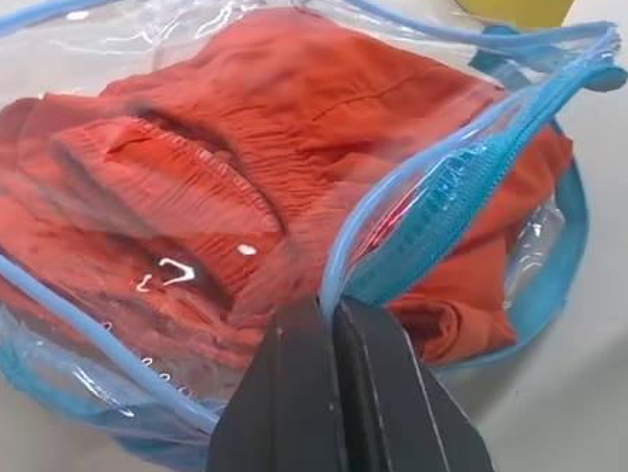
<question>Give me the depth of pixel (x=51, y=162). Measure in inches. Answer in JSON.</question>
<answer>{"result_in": 6.7}</answer>
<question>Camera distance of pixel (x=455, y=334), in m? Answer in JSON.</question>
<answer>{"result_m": 0.147}</answer>
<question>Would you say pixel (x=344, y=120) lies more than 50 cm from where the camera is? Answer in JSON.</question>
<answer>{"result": false}</answer>
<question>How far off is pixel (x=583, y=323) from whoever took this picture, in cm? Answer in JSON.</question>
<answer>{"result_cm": 21.2}</answer>
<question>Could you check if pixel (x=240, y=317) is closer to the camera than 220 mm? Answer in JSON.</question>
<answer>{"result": true}</answer>
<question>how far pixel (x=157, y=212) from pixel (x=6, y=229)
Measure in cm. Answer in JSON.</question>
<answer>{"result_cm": 4.4}</answer>
